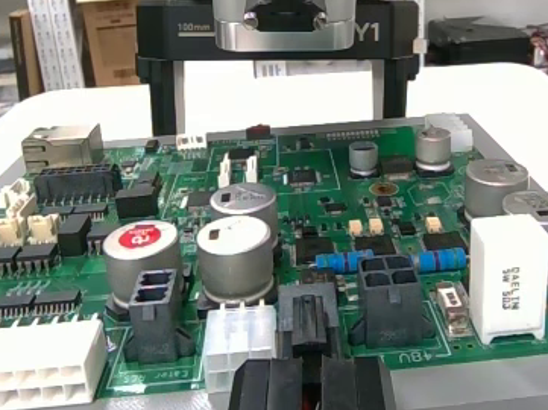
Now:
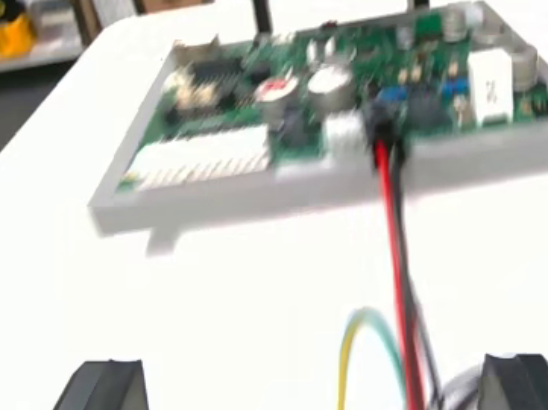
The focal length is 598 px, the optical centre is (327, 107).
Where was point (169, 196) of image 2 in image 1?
out of view
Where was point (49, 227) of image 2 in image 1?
out of view
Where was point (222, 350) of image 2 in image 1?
out of view
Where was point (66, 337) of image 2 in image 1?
out of view
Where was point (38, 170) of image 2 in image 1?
out of view
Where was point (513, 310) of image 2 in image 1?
out of view
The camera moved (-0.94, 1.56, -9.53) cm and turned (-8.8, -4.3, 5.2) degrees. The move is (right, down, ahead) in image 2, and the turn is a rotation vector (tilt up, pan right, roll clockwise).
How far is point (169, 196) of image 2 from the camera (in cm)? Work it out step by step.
In image 1: out of view, so can't triangulate
Depth ≈ 22.8 cm
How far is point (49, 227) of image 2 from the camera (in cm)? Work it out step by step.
In image 1: out of view, so can't triangulate
Depth ≈ 48.0 cm
